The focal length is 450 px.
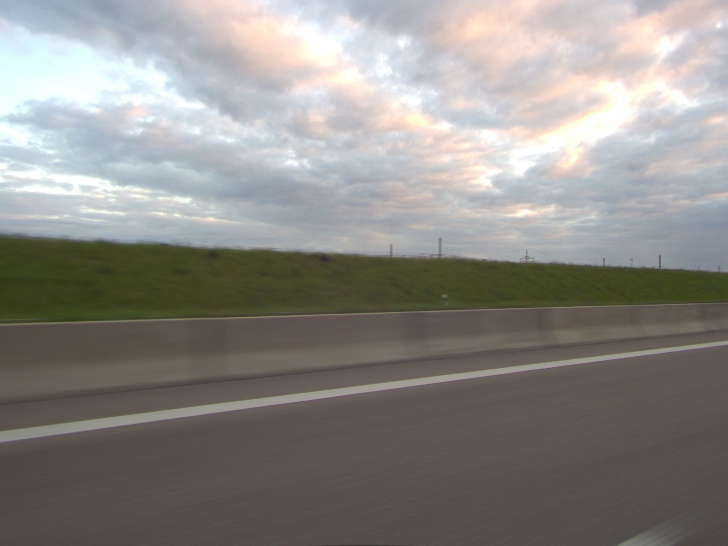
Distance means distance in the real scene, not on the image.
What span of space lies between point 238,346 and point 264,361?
0.42m

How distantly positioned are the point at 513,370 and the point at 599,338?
4.52m

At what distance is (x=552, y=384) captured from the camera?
20.4 ft

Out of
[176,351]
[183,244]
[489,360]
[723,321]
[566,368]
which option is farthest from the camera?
[183,244]

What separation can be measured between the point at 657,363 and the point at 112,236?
30.3m

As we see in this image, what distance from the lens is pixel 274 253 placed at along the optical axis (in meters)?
33.6

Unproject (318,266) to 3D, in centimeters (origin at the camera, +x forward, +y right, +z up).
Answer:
(3414, -348, 45)

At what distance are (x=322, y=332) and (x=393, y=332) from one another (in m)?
1.36

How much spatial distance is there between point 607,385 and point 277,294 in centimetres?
2458

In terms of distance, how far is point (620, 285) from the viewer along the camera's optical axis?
51.4m

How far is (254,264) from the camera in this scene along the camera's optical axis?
3162 cm

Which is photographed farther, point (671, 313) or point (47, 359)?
point (671, 313)

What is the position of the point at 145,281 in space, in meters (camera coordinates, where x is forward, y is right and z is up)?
(26.19, -12.74, -0.49)

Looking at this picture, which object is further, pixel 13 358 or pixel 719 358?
pixel 719 358

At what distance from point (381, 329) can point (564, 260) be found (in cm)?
5190

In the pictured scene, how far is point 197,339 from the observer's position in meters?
5.96

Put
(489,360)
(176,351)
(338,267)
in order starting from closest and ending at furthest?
(176,351)
(489,360)
(338,267)

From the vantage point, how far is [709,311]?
1351 cm

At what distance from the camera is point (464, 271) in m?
41.3

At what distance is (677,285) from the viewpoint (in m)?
58.0

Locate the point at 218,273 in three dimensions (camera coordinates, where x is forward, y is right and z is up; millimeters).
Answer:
(29338, -9556, -14)

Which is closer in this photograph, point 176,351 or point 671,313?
point 176,351

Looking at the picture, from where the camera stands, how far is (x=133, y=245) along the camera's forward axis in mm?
28849
